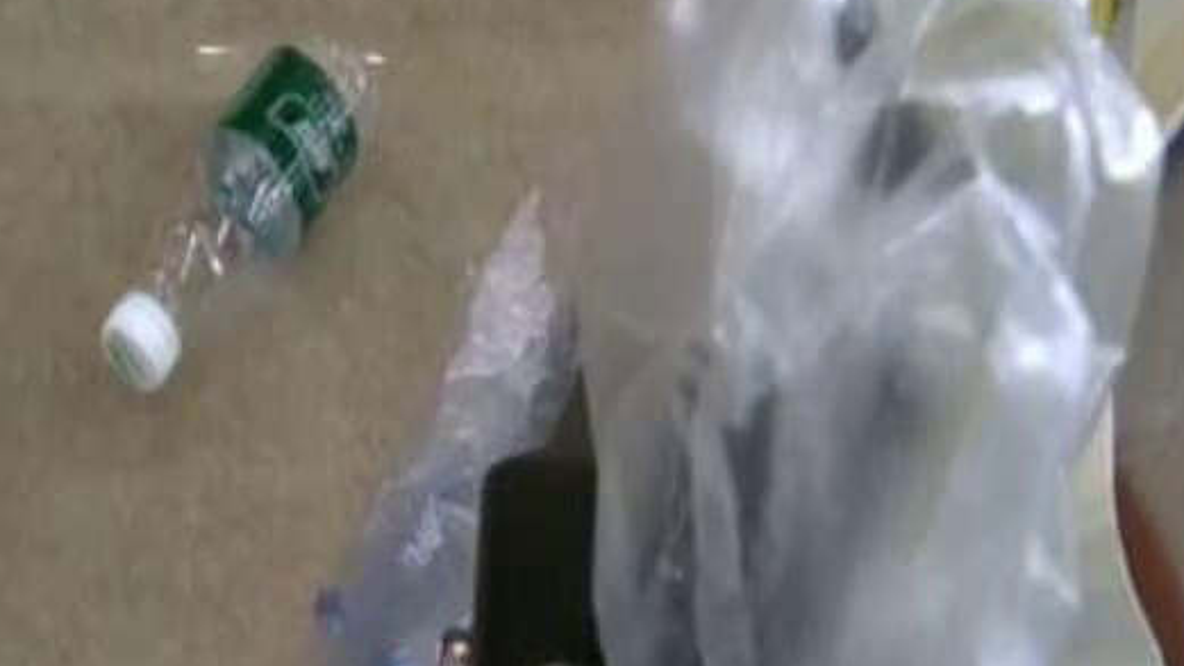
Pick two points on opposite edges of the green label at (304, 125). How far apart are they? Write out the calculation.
Actual span: about 4.6 cm
Edge pixels: (270, 155), (342, 93)
Apparent span = sqrt((342 - 270)^2 + (155 - 93)^2) = 95 px
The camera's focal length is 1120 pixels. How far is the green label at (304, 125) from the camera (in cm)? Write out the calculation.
Distance = focal length * actual span / apparent span = 1120 * 4.6 / 95 = 54.2 cm
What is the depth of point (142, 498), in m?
0.488
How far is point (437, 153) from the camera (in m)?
0.601
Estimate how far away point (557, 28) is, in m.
0.667
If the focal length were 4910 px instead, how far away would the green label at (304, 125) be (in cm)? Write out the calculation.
Distance = focal length * actual span / apparent span = 4910 * 4.6 / 95 = 237.7 cm
